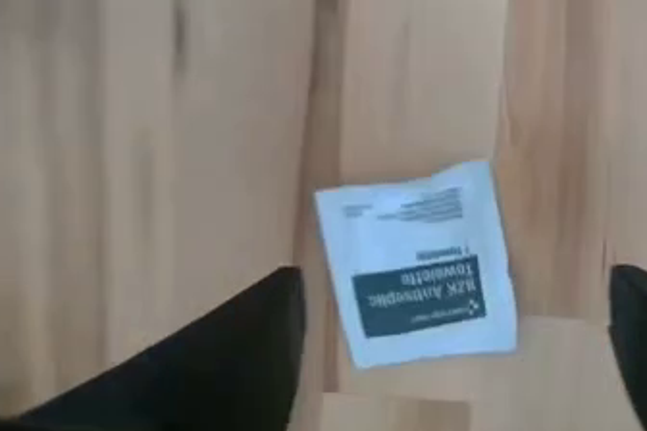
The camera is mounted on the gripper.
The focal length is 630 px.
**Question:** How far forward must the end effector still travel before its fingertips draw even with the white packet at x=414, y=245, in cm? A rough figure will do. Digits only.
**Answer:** 7

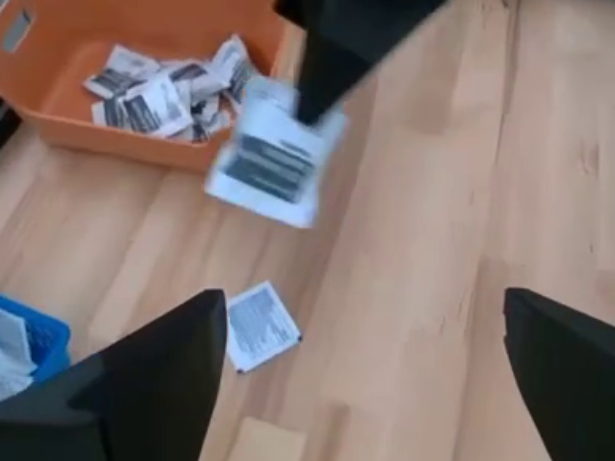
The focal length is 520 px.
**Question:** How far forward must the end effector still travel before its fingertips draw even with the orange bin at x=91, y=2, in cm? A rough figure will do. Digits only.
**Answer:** 37

